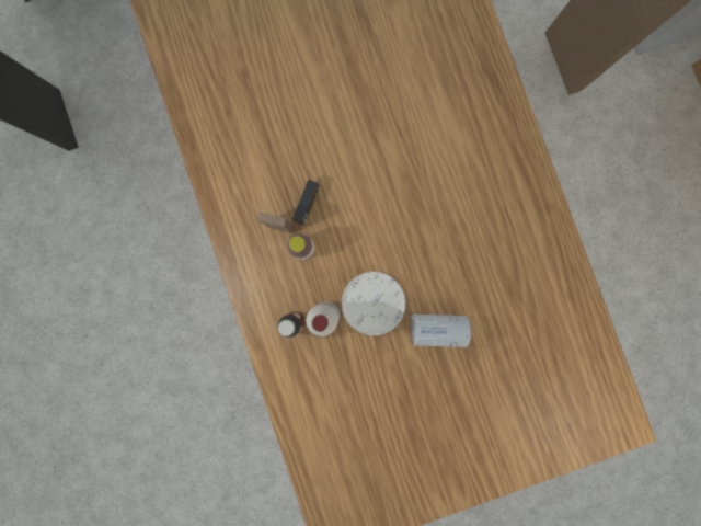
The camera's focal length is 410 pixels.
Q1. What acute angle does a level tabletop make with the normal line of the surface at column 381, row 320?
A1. 90°

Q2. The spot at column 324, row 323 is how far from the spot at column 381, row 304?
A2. 8 inches

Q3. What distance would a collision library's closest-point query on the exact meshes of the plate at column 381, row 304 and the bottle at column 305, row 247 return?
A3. 4 inches

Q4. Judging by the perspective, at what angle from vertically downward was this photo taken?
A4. 2°

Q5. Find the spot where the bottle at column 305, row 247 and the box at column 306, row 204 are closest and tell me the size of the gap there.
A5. 1 inch

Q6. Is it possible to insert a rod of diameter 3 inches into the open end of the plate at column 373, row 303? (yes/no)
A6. Yes

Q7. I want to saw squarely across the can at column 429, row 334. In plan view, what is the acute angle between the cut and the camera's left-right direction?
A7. 85°

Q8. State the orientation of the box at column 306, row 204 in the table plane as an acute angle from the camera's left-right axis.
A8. 69°

